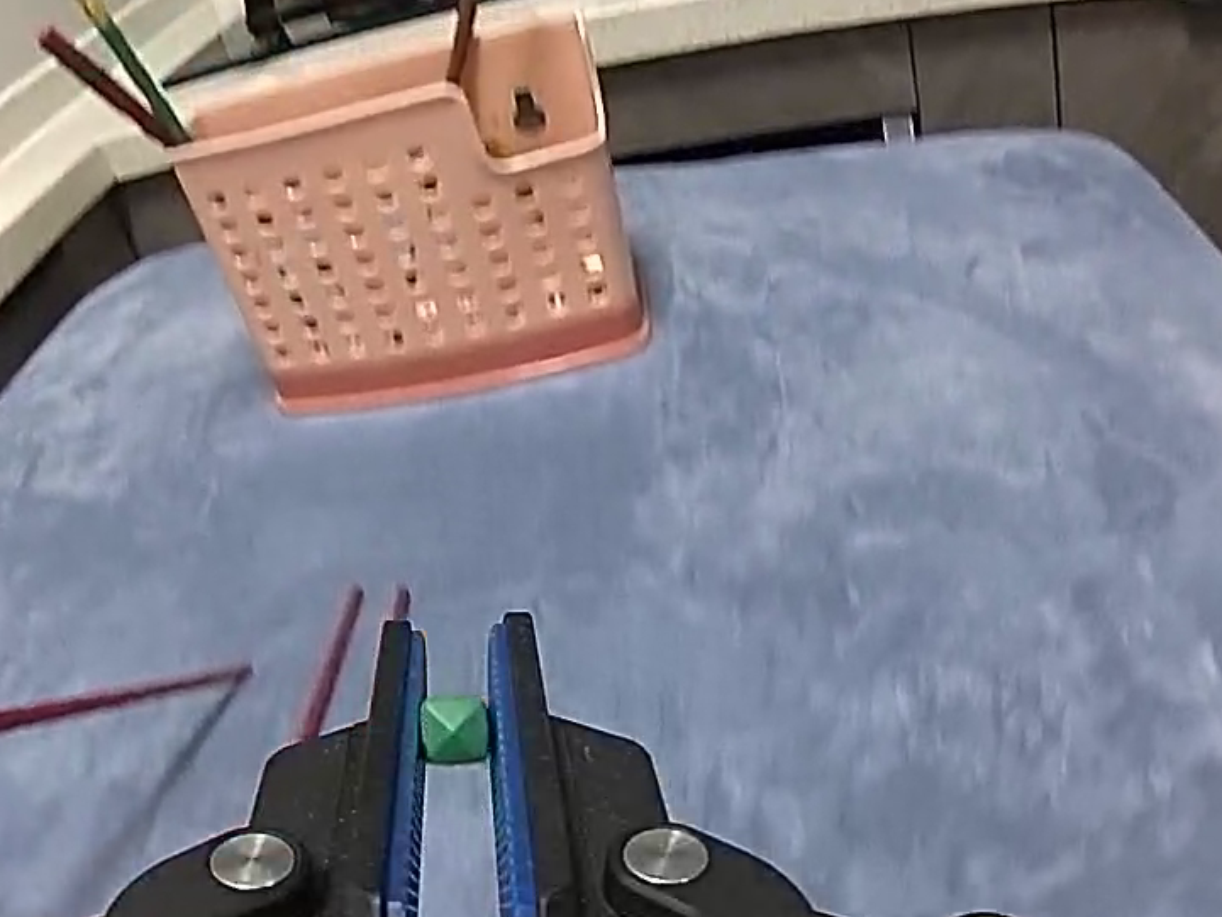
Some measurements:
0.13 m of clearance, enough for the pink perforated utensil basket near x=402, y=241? No
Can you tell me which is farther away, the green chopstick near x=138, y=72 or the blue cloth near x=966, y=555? The green chopstick
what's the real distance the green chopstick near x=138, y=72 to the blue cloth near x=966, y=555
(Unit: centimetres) 37 cm
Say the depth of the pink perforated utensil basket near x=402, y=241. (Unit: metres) 0.45 m
